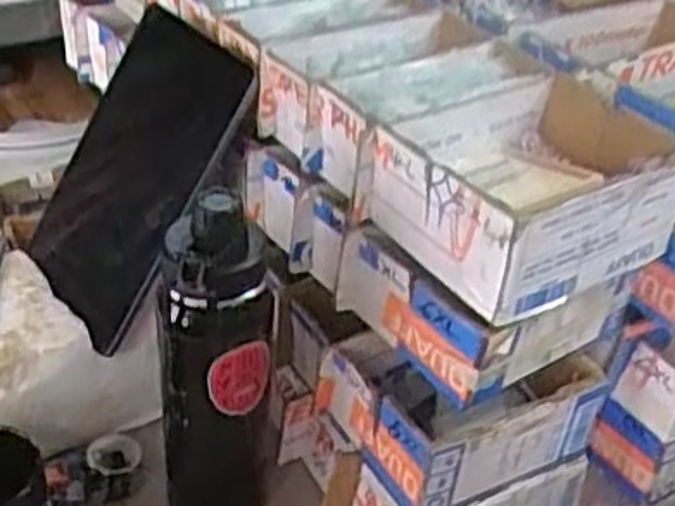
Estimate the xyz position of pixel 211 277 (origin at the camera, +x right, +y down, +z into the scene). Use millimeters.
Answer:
(-80, 15, 622)

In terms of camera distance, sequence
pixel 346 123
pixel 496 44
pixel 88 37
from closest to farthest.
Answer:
1. pixel 346 123
2. pixel 496 44
3. pixel 88 37

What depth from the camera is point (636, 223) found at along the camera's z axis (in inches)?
24.83

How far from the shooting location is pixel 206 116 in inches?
38.55

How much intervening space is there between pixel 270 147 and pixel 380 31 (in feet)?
0.429

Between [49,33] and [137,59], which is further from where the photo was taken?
[49,33]

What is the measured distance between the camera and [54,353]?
2.527 feet

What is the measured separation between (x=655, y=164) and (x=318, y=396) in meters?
0.302

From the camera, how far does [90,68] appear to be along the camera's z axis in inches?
40.92

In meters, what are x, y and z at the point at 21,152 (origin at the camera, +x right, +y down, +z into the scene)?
(-0.435, -0.138, 1.340)

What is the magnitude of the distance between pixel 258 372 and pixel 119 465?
204mm

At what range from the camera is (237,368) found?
0.661m

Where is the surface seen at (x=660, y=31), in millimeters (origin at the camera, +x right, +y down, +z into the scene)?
(269, -184, 837)

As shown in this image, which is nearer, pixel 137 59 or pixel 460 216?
pixel 460 216

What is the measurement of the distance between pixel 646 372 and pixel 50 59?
37.02 inches

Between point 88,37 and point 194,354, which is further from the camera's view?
point 88,37

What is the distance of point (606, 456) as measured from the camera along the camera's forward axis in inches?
32.10

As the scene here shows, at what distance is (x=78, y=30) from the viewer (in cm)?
97.3

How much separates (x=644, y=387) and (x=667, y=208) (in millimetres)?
176

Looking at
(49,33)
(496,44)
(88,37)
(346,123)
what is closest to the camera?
(346,123)

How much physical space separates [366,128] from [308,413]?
0.272 meters

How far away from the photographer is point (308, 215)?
74.1 centimetres

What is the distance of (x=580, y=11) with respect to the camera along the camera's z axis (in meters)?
0.814
